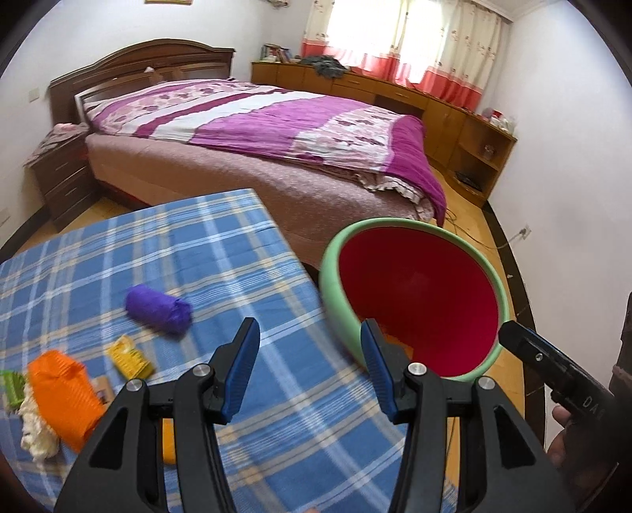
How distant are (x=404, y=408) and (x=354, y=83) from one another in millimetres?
3091

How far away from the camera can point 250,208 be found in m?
0.349

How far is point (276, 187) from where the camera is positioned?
2.179 feet

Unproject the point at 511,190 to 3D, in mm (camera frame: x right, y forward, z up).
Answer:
(1590, 1403, 564)

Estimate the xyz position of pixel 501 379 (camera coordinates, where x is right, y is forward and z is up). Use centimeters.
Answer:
(85.2, 75.5, -53.6)

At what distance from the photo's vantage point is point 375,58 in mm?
2174

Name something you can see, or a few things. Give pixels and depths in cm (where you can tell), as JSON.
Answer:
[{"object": "purple quilt", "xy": [276, 118]}, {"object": "blue plaid table", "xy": [221, 252], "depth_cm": 27.7}, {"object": "orange crumpled bag", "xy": [63, 399]}, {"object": "purple wad", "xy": [157, 310], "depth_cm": 18.2}]

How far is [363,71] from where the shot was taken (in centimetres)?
236.9

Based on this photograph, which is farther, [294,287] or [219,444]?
[294,287]

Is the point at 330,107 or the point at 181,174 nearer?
the point at 181,174

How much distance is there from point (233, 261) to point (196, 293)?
0.060 metres

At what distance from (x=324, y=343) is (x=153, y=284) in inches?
7.63

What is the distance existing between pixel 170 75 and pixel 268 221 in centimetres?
226.5

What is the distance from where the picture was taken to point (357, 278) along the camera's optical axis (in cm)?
37.7

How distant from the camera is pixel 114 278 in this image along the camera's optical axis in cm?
21.6

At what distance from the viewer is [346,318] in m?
0.204

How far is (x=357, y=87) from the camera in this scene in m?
2.274

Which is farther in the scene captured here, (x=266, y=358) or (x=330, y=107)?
(x=330, y=107)
